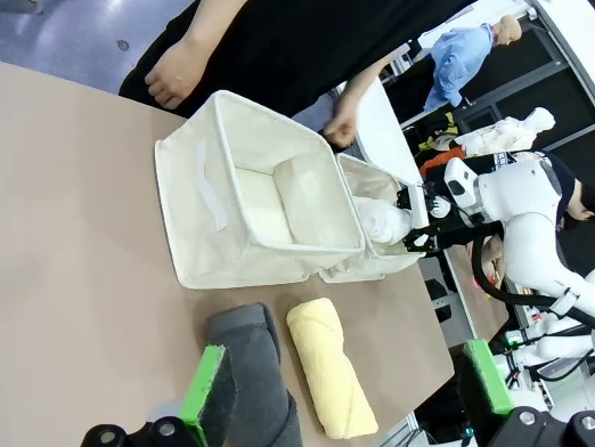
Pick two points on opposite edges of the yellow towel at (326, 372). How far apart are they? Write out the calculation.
Physical size ≈ 6.8 cm
Edges: (307, 379), (350, 364)
Size in pixels = √((350 - 307)² + (379 - 364)²) = 46 px
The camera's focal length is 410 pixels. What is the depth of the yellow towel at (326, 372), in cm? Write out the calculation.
Distance from the camera = focal length × physical size / size in pixels = 410 × 6.8 / 46 = 60.6 cm
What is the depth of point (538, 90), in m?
4.602
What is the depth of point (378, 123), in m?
1.585
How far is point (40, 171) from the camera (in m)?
0.361
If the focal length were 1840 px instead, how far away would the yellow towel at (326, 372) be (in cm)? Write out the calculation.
Distance from the camera = focal length × physical size / size in pixels = 1840 × 6.8 / 46 = 272.0 cm
